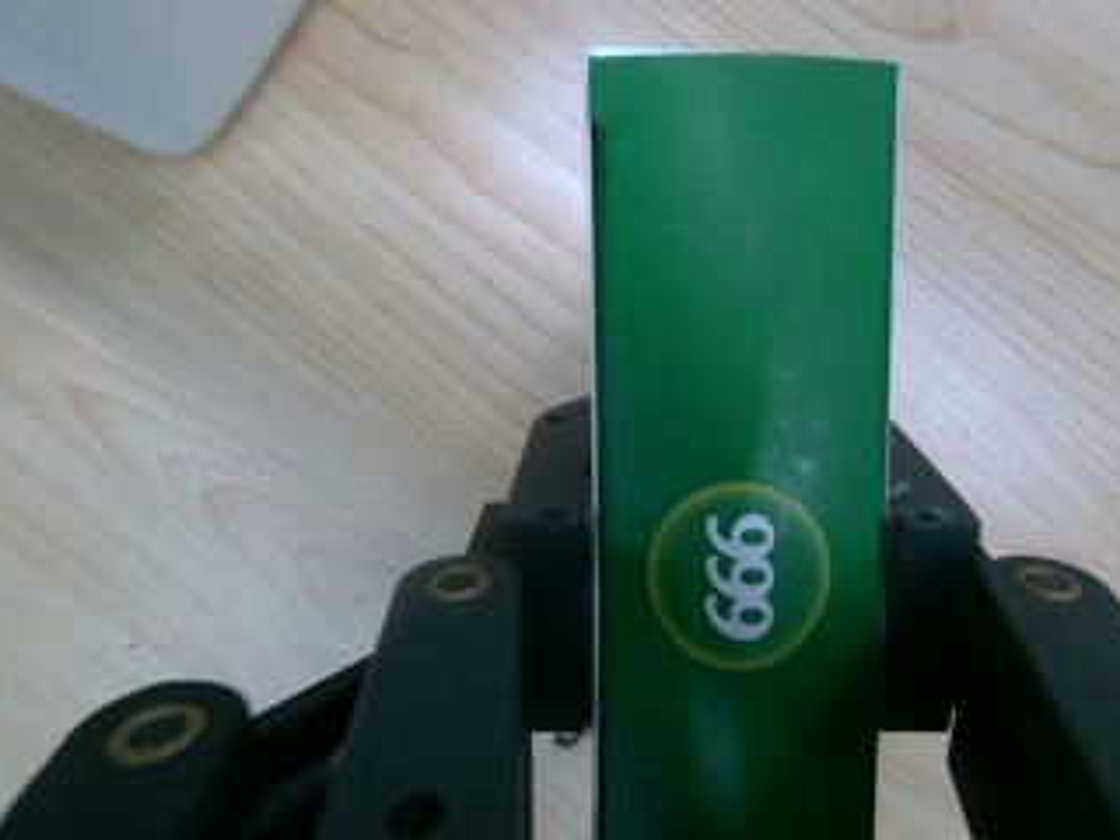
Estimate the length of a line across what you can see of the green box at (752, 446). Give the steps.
Actual span ≈ 2.8 cm
Endpoints: (596, 446), (883, 446)
Span in the image = 883 − 596 = 287 px
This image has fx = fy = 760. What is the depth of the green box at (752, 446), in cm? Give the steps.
Distance = focal length × actual span ÷ span in the image = 760 × 2.8 ÷ 287 = 7.4 cm
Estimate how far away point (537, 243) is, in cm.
20.9
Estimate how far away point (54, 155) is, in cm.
20.5
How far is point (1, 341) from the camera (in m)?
0.207
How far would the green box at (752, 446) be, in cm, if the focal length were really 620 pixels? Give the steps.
Distance = focal length × actual span ÷ span in the image = 620 × 2.8 ÷ 287 = 6.0 cm
